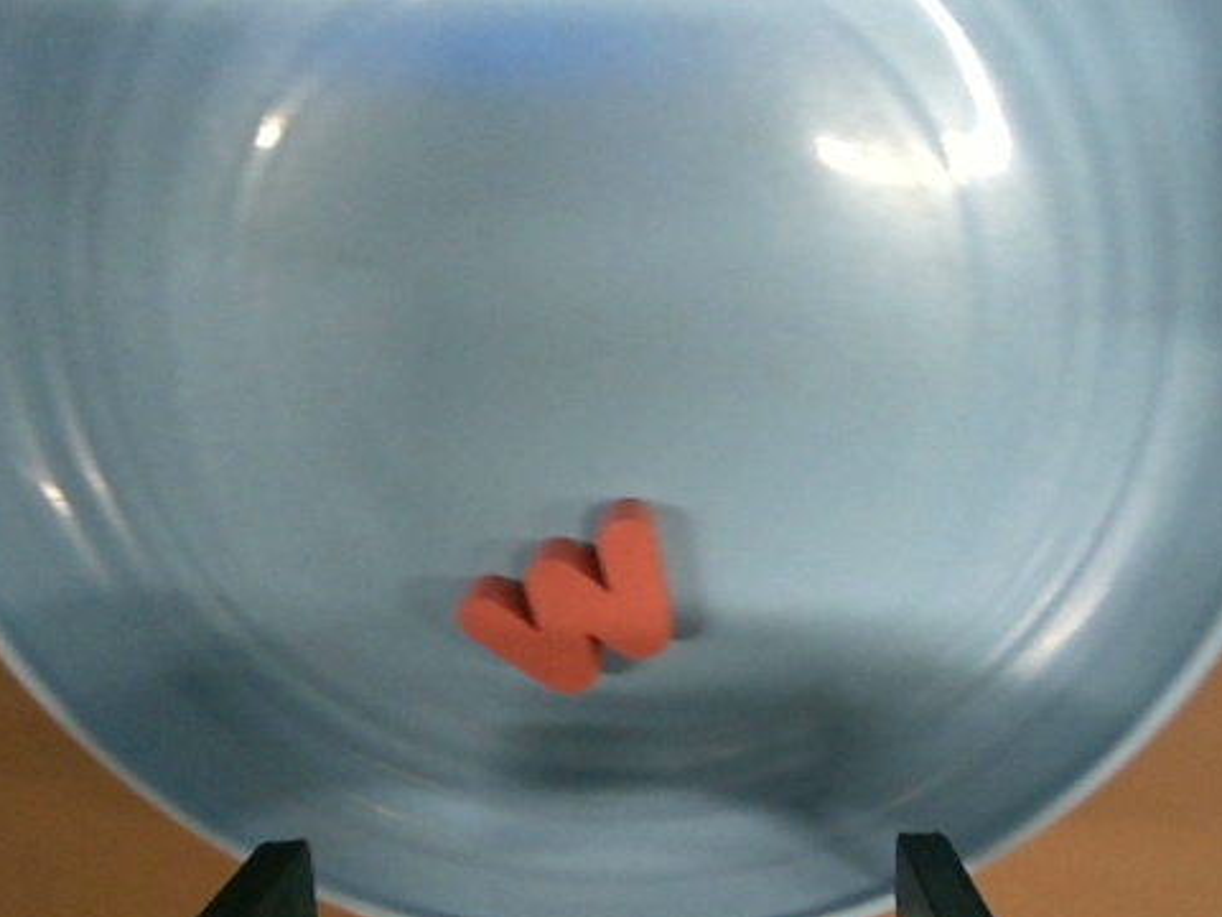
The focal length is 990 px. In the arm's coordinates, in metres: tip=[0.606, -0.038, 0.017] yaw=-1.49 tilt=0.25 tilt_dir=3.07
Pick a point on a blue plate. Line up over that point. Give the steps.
Blue plate: at (619, 182)
Going straight down, the gripper lands at: (613, 808)
Gap right in the picture ≈ 0.003 m
Gap up in the picture ≈ 0.105 m
Picture right, in the arm's axes = (cos(yaw), sin(yaw)) = (cos(-1.49), sin(-1.49)) = (0.081, -0.997)
Picture up, in the arm's axes = (-sin(yaw), cos(yaw)) = (0.997, 0.081)
Move = gap right × picture right + gap up × picture up = 0.003 × (0.081, -0.997) + 0.105 × (0.997, 0.081) = (0.105, 0.006) m
Target = tip + move = (0.606, -0.038) + (0.105, 0.006) = (0.711, -0.032) m
Distance to move = √(0.105² + 0.006²) = 0.105 m
Already lined up (within 0.02 m)? 0.105 ≥ 0.02, so no
